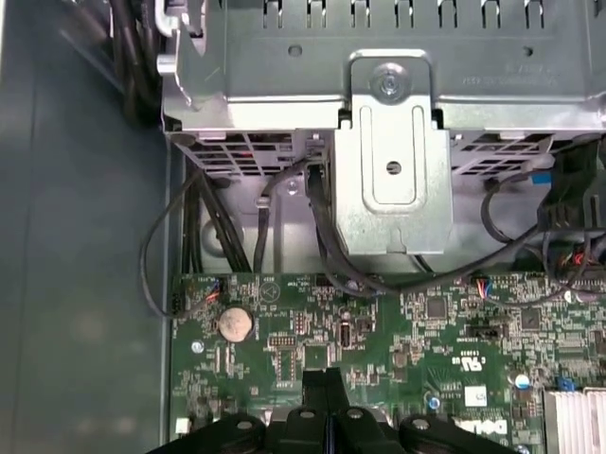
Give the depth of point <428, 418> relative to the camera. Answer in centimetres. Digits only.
10.9
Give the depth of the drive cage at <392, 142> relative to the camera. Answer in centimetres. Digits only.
15.7
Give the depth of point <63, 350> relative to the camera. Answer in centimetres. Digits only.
13.2
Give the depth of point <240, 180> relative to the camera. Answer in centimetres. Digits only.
25.1
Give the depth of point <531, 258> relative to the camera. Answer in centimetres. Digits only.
24.1
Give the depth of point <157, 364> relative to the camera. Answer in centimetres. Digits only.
21.5
